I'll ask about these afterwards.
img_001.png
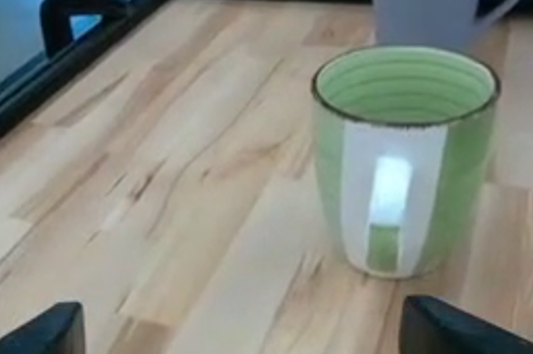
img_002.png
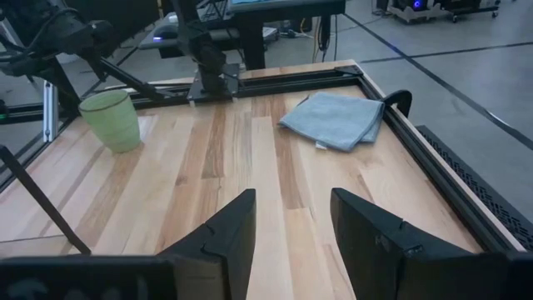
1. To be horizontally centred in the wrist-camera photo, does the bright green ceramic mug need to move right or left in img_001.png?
left
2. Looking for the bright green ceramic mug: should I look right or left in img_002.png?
left
